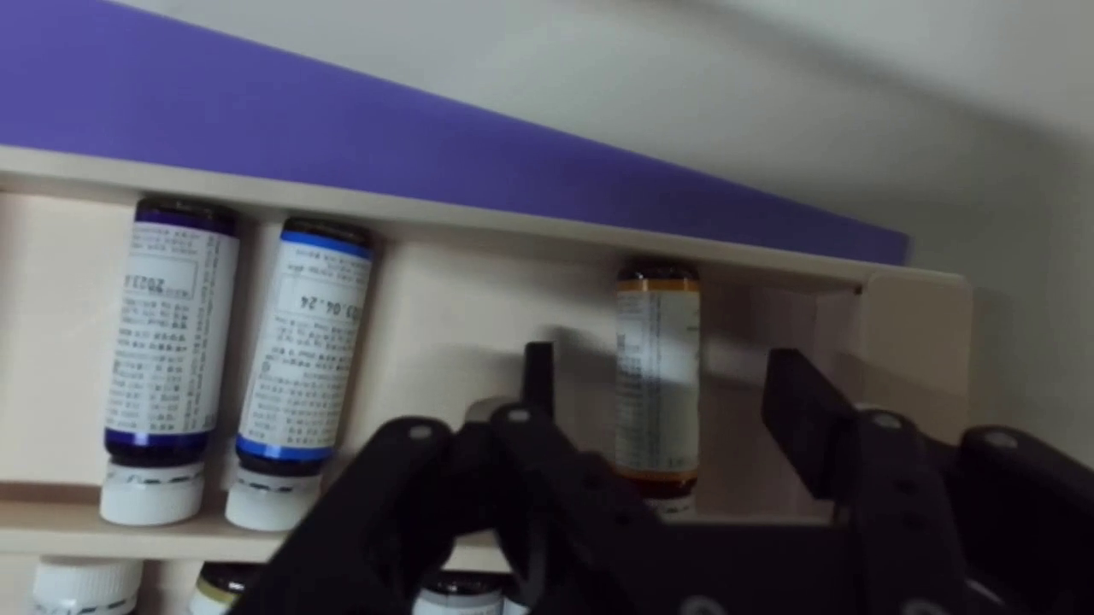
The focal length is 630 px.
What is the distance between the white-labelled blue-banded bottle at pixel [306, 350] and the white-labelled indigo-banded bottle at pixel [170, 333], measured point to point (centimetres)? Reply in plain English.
distance from the white-labelled blue-banded bottle at pixel [306, 350] to the white-labelled indigo-banded bottle at pixel [170, 333] is roughly 3.1 centimetres

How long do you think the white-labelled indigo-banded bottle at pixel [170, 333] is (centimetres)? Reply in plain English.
A ruler laid along the white-labelled indigo-banded bottle at pixel [170, 333] would read about 8.0 centimetres.

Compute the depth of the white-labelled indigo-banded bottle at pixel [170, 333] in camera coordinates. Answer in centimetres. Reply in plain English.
In camera coordinates, the white-labelled indigo-banded bottle at pixel [170, 333] has a depth of 15.3 centimetres.

